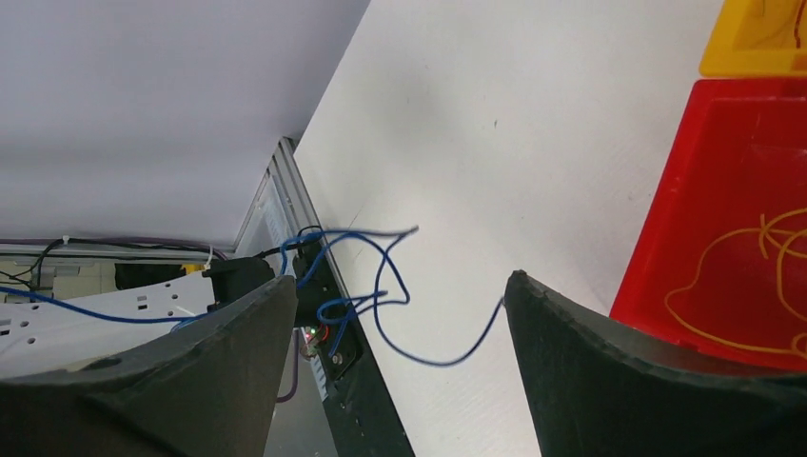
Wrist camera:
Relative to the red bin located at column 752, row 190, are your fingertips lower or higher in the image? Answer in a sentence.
The fingertips are lower in the image.
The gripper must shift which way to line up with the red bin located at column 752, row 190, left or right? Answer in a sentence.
To center on the red bin located at column 752, row 190, the arm must translate right.
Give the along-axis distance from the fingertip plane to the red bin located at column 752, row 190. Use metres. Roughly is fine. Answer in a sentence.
The forward distance from the fingertips along the gripper's pointing direction to the red bin located at column 752, row 190 is 0.07 metres.
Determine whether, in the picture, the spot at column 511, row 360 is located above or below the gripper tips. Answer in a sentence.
The spot at column 511, row 360 appears below the gripper tips in the picture.
